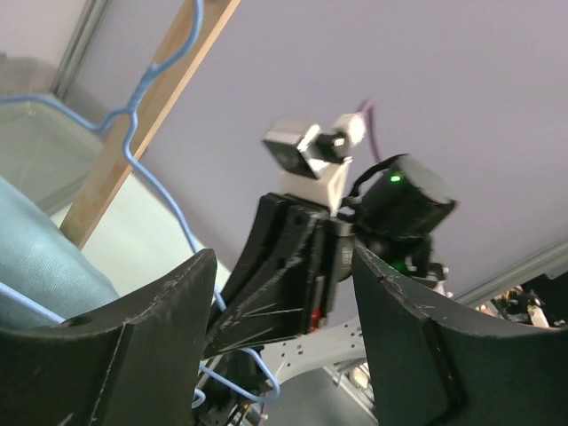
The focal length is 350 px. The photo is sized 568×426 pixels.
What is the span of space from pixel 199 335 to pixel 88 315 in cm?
4.9

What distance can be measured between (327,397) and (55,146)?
85.6 centimetres

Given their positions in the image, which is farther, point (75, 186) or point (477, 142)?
point (75, 186)

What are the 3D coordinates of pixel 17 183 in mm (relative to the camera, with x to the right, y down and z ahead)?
(-500, -60, 635)

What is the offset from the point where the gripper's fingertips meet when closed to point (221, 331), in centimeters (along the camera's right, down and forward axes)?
(-4.3, 6.1, 8.5)

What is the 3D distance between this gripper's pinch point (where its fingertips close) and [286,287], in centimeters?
10.9

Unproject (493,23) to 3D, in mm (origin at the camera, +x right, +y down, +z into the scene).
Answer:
(335, -312, 556)

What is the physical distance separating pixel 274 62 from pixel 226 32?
0.115 metres

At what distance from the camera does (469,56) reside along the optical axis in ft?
1.913

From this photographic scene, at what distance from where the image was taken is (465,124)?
24.68 inches

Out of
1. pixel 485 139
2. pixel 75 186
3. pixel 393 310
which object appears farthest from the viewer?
pixel 75 186

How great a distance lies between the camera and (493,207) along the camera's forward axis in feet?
2.196

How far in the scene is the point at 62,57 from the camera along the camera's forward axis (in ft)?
2.684

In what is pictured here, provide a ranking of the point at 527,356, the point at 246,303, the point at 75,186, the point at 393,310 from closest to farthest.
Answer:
1. the point at 527,356
2. the point at 393,310
3. the point at 246,303
4. the point at 75,186

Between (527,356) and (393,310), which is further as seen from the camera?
(393,310)

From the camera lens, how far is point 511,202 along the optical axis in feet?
2.156

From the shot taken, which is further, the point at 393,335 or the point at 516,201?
the point at 516,201

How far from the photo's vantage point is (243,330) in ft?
0.803

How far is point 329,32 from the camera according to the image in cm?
63.1

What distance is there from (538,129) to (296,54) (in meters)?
0.452

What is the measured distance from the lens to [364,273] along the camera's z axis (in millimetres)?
130

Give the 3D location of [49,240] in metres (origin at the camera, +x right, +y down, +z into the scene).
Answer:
(-0.185, 0.020, 0.266)

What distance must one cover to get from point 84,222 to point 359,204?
244 mm

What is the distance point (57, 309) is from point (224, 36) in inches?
24.22

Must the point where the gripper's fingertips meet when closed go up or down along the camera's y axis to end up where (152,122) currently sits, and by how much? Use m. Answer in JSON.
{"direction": "up", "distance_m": 0.087}

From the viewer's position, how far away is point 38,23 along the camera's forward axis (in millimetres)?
696

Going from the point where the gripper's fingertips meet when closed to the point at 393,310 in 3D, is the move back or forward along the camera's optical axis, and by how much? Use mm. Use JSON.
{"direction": "back", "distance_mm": 55}
